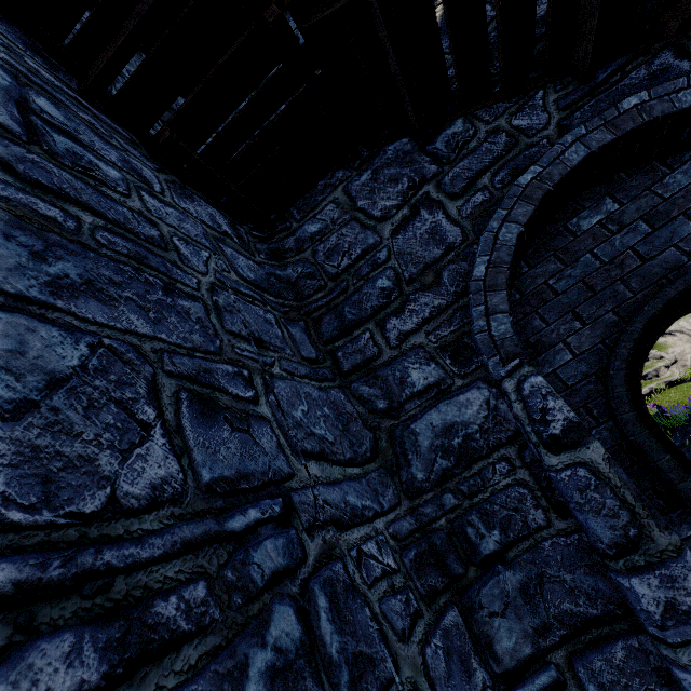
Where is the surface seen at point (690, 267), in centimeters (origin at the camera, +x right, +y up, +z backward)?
(295, 67, -295)

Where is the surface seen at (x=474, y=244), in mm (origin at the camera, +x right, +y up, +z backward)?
(1237, 968, -3312)

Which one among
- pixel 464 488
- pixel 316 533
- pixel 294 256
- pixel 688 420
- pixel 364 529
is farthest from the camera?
pixel 688 420

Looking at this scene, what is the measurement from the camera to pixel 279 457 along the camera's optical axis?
205cm

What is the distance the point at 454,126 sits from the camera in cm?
370

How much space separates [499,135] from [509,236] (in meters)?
1.18

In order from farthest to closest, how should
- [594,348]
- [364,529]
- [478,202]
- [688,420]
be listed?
1. [688,420]
2. [478,202]
3. [594,348]
4. [364,529]

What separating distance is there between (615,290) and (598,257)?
363 mm

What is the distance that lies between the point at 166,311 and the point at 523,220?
297 cm

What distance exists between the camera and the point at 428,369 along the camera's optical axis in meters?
3.24

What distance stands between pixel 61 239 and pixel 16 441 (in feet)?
3.63

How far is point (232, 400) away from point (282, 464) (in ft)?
1.57

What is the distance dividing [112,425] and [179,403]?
36 centimetres

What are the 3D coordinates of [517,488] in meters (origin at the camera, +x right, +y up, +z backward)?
(1.36, -1.13, -2.72)

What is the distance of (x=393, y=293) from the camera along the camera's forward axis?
358cm

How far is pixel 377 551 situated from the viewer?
2.30 m

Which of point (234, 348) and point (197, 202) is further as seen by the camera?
point (197, 202)

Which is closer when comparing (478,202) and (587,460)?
(587,460)

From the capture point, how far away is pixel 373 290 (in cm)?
369

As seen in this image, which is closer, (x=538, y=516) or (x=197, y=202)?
(x=538, y=516)

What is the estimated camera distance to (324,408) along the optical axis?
300 centimetres

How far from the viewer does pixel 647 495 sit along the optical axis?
2754 mm

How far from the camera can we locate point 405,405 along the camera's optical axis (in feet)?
10.7
